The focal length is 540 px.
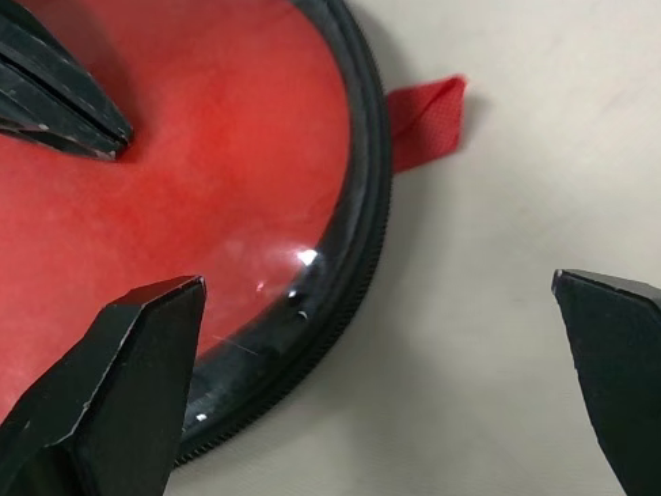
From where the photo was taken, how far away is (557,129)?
5.96 inches

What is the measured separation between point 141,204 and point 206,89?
0.125 feet

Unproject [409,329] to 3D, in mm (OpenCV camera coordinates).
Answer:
(20, 20, 135)

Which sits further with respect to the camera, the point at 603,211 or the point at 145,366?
the point at 603,211

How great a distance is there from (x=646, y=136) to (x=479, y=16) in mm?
61

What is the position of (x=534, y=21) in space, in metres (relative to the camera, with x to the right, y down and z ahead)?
(0.063, -0.070, 0.164)

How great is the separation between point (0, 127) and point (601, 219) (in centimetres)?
16.2

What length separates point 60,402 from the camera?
60 mm

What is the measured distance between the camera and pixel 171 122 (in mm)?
147

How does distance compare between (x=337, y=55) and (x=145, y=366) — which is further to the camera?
(x=337, y=55)

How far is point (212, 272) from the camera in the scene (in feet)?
0.43

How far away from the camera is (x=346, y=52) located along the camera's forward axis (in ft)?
0.48

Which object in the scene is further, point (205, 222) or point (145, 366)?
point (205, 222)

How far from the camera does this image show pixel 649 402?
76mm

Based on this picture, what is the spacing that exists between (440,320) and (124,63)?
11.5 centimetres

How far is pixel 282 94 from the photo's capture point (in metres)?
0.15

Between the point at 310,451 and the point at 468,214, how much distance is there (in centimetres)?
7.3

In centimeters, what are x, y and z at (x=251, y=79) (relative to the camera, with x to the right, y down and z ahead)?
(-2.2, -4.8, 14.9)

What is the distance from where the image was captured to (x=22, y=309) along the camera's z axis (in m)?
0.13

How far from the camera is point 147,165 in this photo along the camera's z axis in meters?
0.14

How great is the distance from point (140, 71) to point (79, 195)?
41 mm
